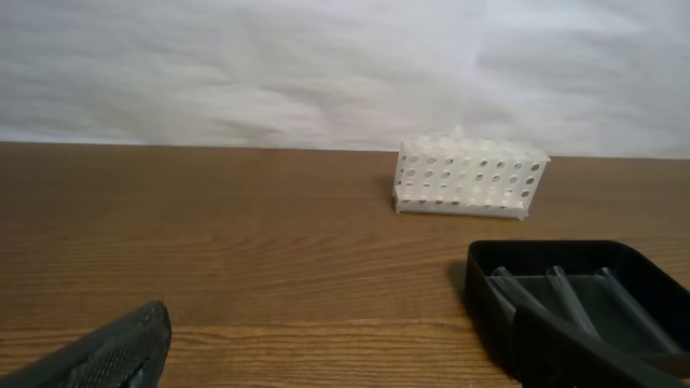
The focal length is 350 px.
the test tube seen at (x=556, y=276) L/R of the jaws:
Right
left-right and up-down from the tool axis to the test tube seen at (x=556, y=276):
Right: 9 in; down: 7 in
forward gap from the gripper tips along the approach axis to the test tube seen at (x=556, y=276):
9 in
